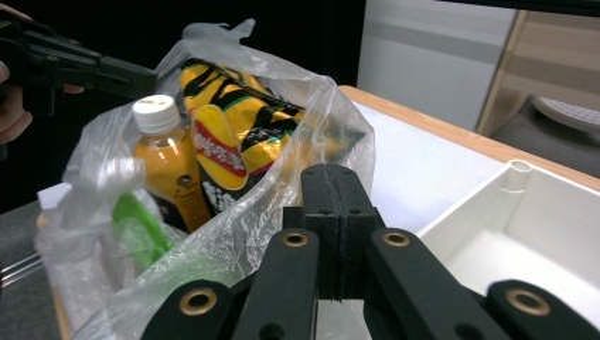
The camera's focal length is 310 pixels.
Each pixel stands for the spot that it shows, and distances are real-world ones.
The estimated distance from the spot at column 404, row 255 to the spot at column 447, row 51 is 1.55 metres.
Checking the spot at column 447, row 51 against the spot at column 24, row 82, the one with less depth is the spot at column 24, row 82.
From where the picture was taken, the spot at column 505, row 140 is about 1.52 metres away.
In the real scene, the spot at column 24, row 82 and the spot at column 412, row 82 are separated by 1.59 metres, point to point.
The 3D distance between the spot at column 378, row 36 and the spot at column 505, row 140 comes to 0.82 metres.
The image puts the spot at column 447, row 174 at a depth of 0.40 metres.
